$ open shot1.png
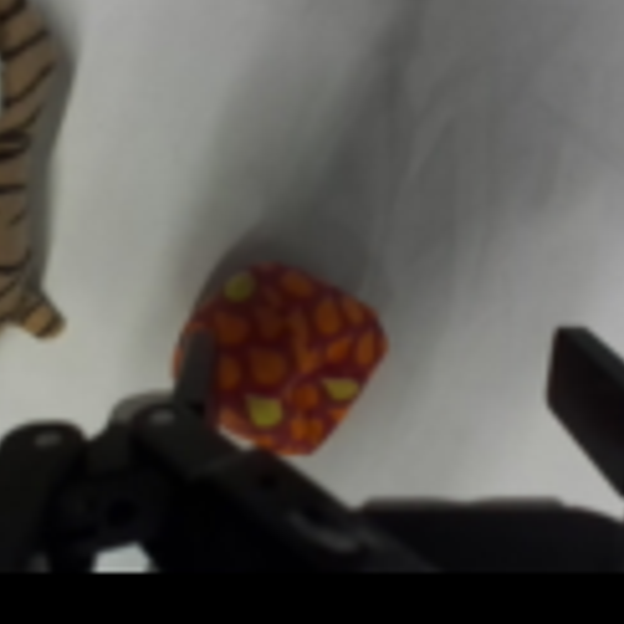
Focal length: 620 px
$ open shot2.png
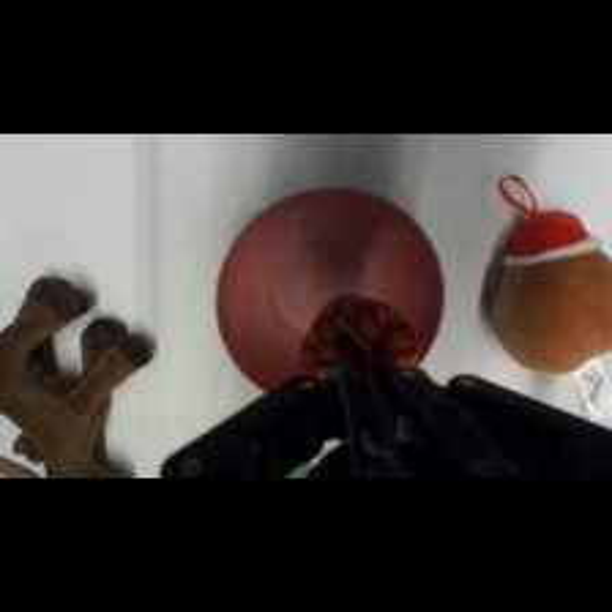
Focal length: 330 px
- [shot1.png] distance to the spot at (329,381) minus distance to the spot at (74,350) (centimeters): -3.9
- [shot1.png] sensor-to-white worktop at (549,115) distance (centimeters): 21.9
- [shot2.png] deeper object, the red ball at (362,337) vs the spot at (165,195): spot at (165,195)
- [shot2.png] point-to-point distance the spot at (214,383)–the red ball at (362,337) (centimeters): 22.5
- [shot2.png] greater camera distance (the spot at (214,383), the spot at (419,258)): spot at (214,383)
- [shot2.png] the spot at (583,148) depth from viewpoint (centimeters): 28.5
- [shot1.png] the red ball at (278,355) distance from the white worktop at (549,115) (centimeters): 13.0
